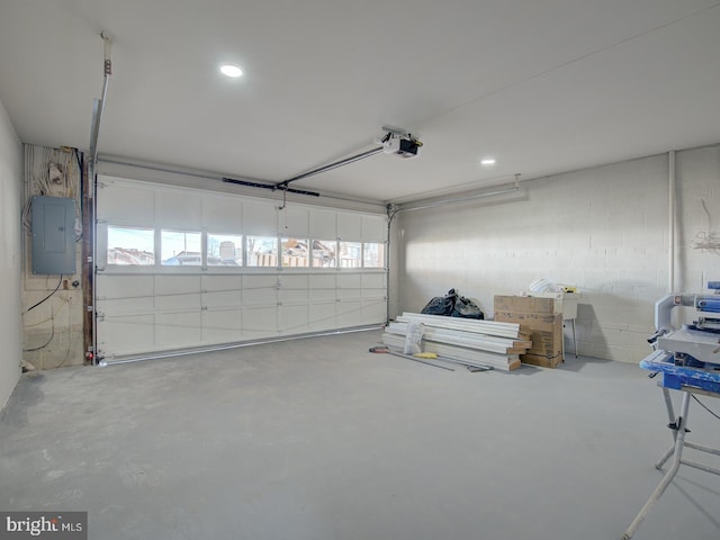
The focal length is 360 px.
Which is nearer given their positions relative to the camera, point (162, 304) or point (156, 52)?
point (156, 52)

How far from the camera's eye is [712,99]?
3.31 meters

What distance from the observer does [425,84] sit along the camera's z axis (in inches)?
121

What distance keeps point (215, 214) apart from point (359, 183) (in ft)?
8.39

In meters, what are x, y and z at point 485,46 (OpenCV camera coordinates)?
(0.87, -1.56, 2.54)

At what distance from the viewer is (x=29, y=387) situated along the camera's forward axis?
3.96 meters

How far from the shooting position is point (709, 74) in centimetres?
288

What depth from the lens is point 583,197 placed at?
18.4 feet

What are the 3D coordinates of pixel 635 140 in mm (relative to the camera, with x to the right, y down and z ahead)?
(3275, -1547, 4340)

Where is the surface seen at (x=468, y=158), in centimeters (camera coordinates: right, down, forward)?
(151, -156, 507)

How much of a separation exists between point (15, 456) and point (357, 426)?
239cm

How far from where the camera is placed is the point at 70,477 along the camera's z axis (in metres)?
2.24

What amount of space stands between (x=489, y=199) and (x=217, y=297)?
17.0ft

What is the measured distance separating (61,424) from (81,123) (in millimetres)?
3059

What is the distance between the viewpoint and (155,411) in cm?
331

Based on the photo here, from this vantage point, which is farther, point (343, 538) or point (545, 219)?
point (545, 219)

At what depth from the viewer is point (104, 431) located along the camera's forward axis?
2896mm

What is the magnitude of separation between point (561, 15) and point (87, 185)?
563 centimetres

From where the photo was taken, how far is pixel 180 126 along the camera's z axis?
402 centimetres

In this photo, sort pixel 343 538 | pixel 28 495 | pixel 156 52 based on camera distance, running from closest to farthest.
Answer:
pixel 343 538 → pixel 28 495 → pixel 156 52

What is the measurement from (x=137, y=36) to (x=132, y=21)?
15 cm

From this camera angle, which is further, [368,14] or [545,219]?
[545,219]

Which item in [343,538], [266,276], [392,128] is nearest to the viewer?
[343,538]
